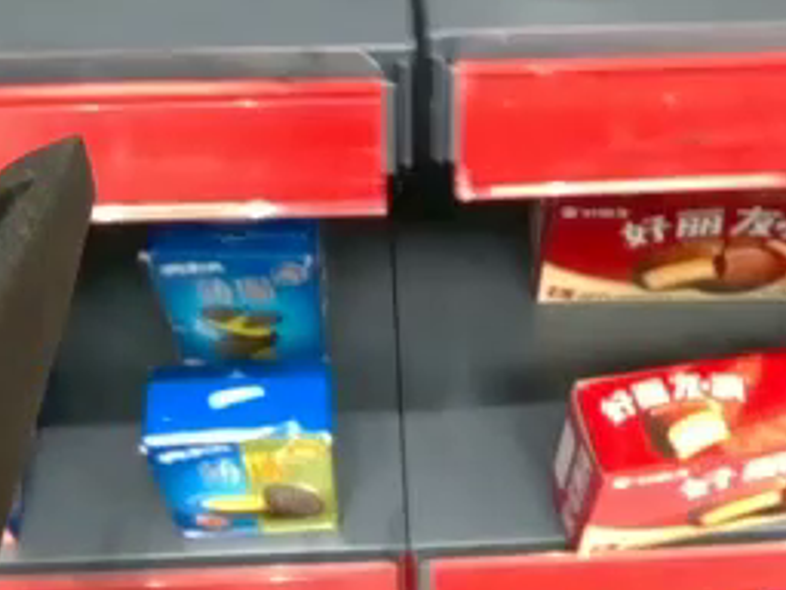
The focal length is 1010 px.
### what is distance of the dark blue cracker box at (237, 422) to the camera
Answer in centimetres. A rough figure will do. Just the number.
54

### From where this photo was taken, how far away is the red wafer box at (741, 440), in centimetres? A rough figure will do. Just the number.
56

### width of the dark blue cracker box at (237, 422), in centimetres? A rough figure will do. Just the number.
10

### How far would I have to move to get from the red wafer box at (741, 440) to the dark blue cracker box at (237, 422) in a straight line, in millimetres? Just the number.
279

